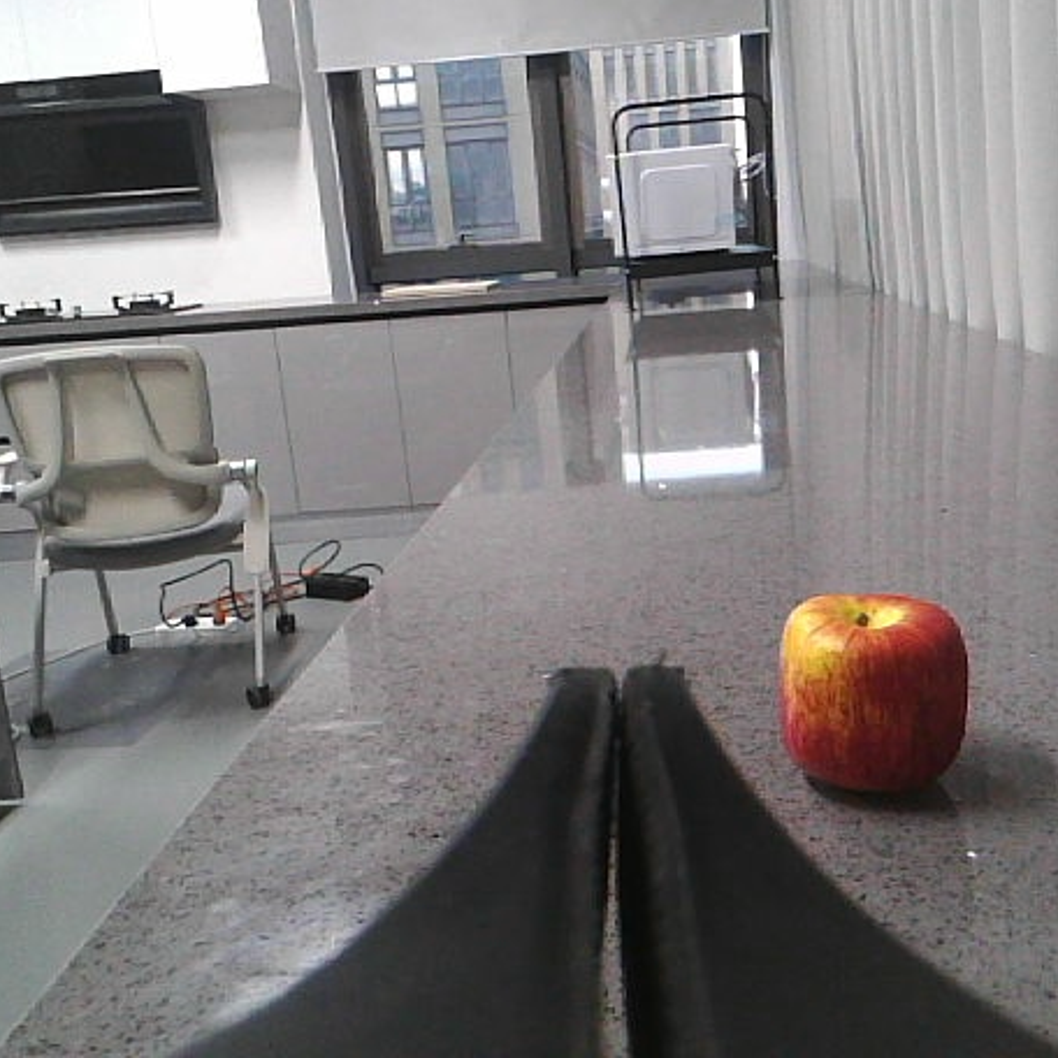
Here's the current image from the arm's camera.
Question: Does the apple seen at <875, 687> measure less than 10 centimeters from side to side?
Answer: yep

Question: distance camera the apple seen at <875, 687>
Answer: The apple seen at <875, 687> sits about 38.4 centimeters away.

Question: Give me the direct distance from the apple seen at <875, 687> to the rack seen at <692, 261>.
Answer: Somewhere around 224.8 centimeters.

